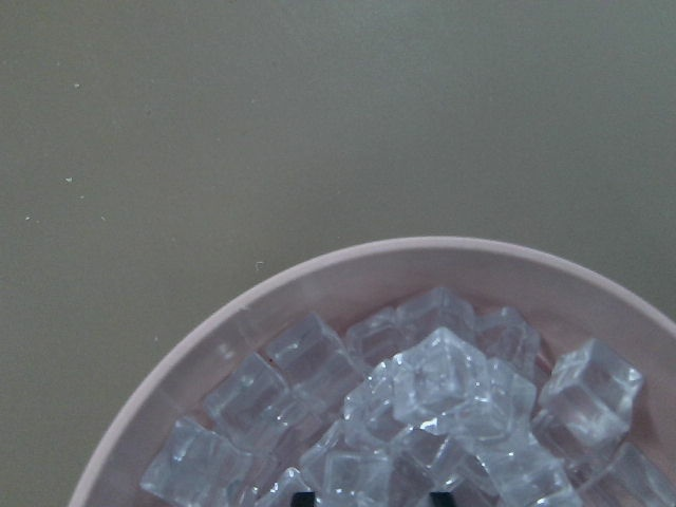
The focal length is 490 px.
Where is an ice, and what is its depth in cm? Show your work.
Location: (593, 388)
Endpoints: (566, 427), (622, 359)
Size in pixels = √((622 − 566)² + (427 − 359)²) = 88 px
True size ≈ 2.8 cm
Depth = focal length × true size / size in pixels = 490 × 2.8 / 88 = 15.6 cm
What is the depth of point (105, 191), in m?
0.23
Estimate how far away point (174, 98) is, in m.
0.25
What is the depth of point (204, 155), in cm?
24.1
